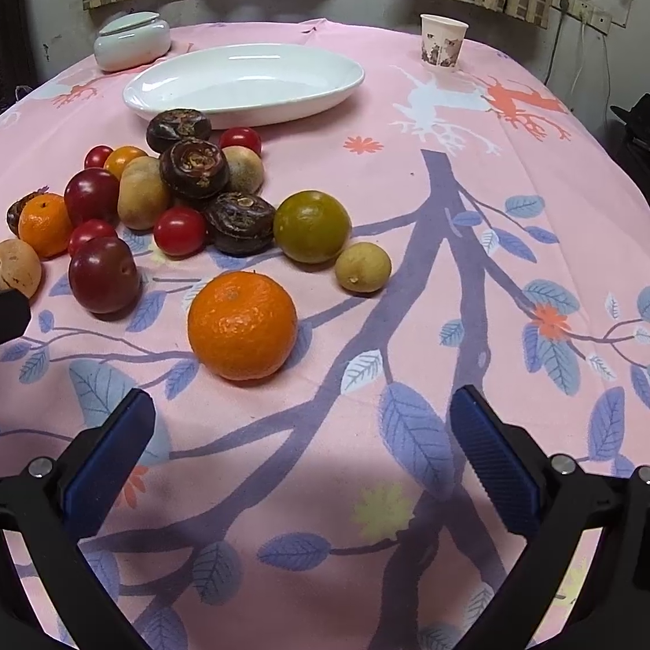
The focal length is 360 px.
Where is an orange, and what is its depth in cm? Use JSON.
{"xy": [242, 319], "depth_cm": 13.1}
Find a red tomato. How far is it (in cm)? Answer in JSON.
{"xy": [181, 225], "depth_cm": 18.6}
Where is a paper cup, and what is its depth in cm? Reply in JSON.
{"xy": [441, 35], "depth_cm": 38.1}
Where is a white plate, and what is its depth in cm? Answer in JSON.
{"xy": [242, 84], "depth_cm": 35.7}
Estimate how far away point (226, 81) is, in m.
0.366
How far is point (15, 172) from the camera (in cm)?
27.0
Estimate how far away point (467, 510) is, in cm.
11.4
